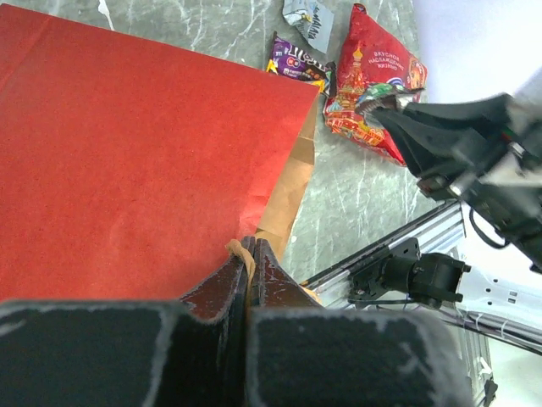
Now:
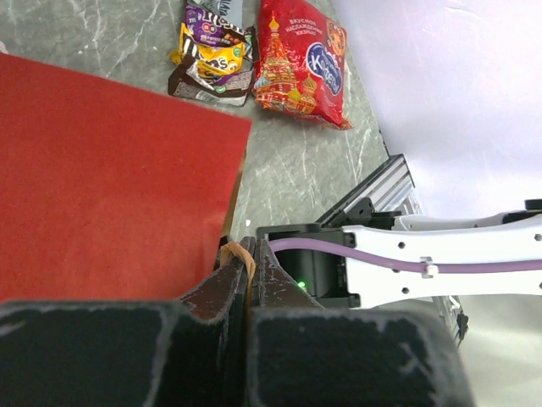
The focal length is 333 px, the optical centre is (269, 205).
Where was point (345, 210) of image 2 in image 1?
[389, 246]
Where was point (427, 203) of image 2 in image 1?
[474, 257]
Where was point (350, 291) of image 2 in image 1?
hidden
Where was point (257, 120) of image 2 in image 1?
[322, 142]
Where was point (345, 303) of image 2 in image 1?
hidden
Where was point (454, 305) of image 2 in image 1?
[484, 369]
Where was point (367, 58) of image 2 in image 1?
[442, 99]
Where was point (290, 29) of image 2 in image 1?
[372, 60]
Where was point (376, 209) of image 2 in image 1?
[422, 252]
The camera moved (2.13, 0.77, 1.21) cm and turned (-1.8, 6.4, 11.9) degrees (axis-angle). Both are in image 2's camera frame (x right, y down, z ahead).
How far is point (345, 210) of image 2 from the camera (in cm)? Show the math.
Same point in image 1: (389, 246)
Lens distortion: small
Without the rotation = (389, 246) rotated by (1.8, -6.4, -11.9) degrees = (353, 213)
Parallax in x = 353 − 345 = 8 px, too small to triangulate
Depth by eye ≈ 65.0 cm
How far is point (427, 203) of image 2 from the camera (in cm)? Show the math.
Same point in image 1: (474, 257)
Lens distortion: small
Without the rotation = (474, 257) rotated by (1.8, -6.4, -11.9) degrees = (430, 207)
Parallax in y = 207 − 203 = 4 px, too small to triangulate
Depth by eye ≈ 83.2 cm
